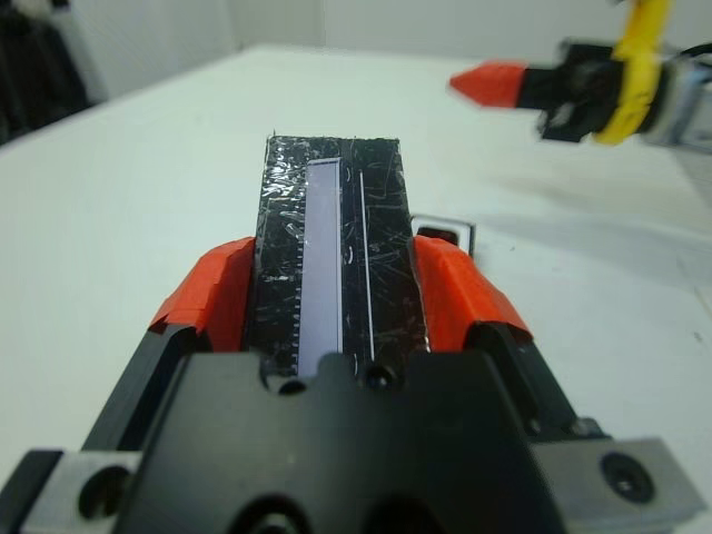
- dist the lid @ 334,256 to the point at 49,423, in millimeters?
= 179
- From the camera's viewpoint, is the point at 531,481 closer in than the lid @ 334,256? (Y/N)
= Y
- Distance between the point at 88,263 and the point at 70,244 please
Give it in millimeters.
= 41
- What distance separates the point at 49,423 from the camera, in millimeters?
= 172
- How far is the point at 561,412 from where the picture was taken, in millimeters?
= 61
